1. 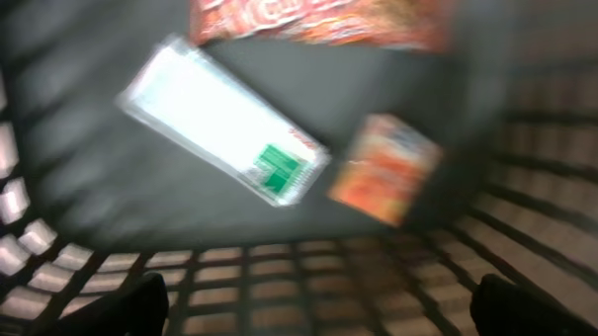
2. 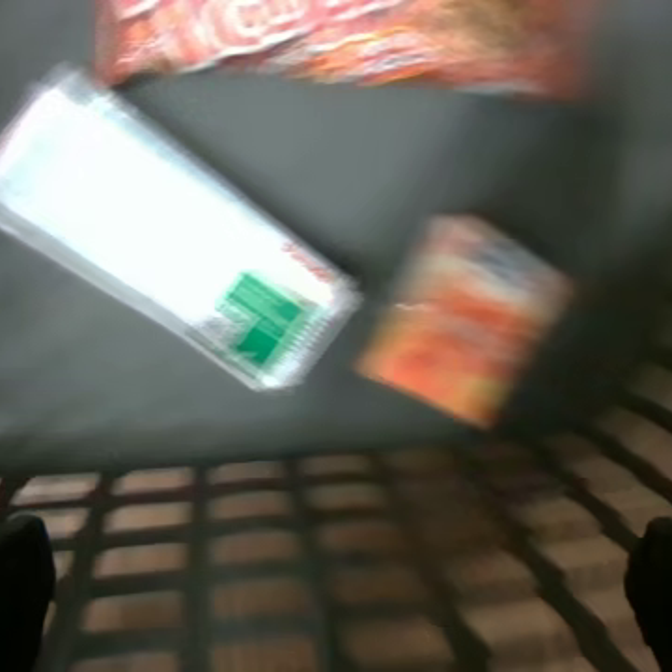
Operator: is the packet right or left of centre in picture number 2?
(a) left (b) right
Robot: (b) right
